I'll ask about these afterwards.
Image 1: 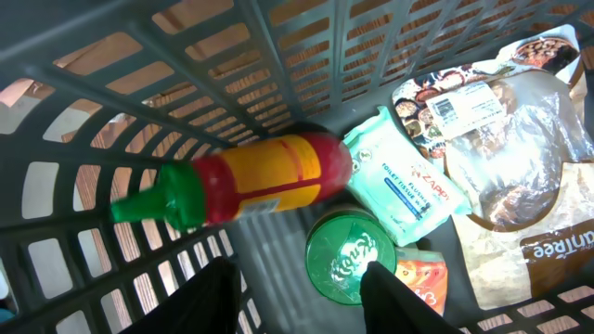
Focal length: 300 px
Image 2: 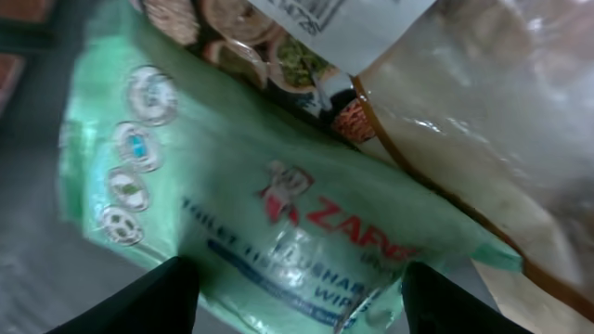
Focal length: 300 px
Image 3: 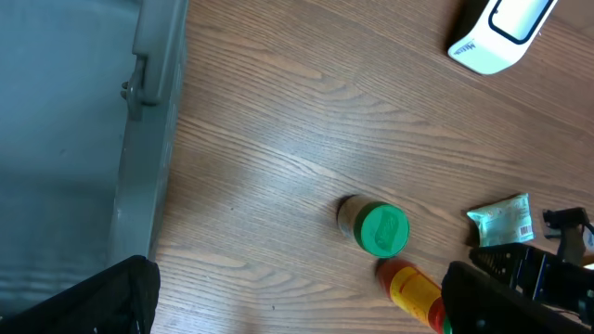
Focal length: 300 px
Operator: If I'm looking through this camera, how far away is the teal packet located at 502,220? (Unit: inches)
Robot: Approx. 18.9 inches
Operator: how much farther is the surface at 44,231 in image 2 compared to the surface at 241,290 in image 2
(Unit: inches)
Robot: Approx. 1.6 inches
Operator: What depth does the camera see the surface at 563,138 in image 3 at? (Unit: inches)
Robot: Approx. 20.7 inches
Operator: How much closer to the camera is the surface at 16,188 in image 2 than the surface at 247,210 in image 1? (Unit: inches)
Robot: 2.7 inches
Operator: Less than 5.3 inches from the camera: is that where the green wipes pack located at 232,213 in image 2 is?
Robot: Yes
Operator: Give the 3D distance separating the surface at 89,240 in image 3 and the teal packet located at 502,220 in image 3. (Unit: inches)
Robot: Approx. 23.4 inches
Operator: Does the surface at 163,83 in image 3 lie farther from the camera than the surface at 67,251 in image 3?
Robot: No
